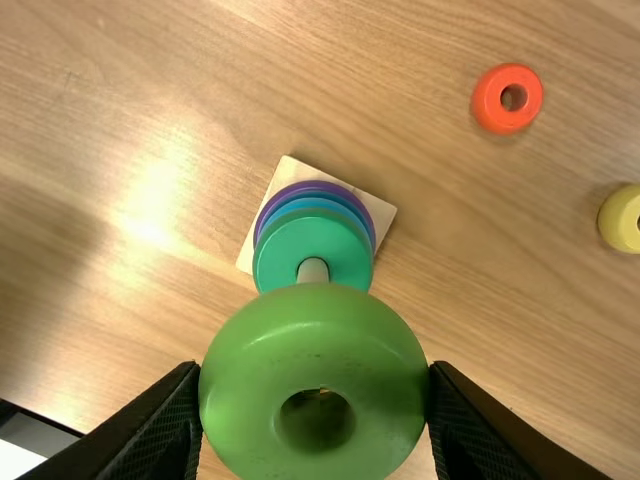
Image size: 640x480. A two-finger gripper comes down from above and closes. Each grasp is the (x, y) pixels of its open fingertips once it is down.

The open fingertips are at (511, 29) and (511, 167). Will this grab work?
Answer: Yes

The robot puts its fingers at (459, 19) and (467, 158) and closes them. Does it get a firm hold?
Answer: No

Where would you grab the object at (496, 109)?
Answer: [[491, 50], [510, 149]]

